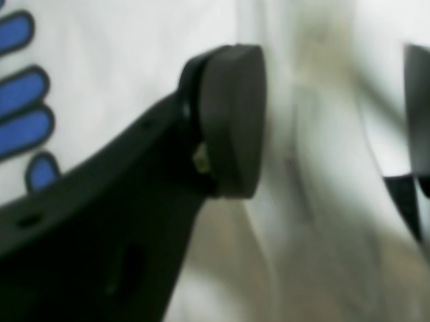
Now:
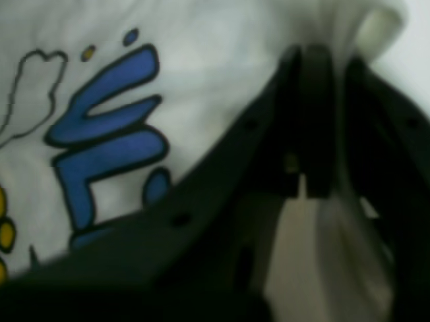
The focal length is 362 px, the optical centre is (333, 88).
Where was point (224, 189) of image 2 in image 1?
on the gripper
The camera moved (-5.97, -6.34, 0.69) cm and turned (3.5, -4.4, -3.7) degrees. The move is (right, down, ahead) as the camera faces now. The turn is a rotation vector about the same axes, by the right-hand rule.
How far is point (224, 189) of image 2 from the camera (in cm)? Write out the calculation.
Same point in image 1: it moves with the camera, so can't triangulate
Depth ≈ 6.4 cm
